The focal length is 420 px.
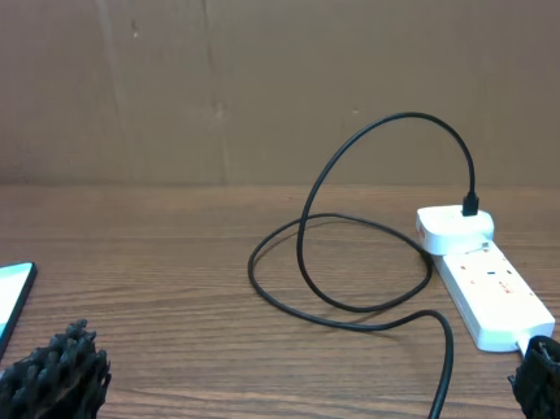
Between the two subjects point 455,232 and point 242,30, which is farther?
point 242,30

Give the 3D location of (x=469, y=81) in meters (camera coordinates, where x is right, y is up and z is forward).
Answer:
(0.250, 0.170, 0.532)

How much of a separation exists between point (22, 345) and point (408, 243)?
379mm

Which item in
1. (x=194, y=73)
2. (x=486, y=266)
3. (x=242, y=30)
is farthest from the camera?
(x=194, y=73)

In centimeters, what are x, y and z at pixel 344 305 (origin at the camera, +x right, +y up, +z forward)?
(5.7, -8.3, 36.4)

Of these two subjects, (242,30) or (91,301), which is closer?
(91,301)

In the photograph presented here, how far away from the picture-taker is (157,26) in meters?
0.567

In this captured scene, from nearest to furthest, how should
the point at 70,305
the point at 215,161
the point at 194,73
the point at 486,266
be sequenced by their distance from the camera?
1. the point at 486,266
2. the point at 70,305
3. the point at 194,73
4. the point at 215,161

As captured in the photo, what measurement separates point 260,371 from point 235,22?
0.430 metres

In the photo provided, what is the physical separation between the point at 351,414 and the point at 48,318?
0.285 m

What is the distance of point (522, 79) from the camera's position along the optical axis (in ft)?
1.708

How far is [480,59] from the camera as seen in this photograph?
519mm

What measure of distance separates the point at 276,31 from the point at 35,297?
408 mm

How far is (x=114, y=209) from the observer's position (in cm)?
59.9

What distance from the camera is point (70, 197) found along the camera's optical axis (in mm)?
646

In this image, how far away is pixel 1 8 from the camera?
0.590 metres

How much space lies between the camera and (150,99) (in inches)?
24.18

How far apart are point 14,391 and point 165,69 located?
57.6 cm

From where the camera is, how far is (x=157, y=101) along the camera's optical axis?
2.016 ft

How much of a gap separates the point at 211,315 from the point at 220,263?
81 mm

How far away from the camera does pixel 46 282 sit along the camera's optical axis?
1.494ft

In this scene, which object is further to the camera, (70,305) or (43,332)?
(70,305)

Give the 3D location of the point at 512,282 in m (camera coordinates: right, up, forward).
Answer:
(0.204, -0.064, 0.353)
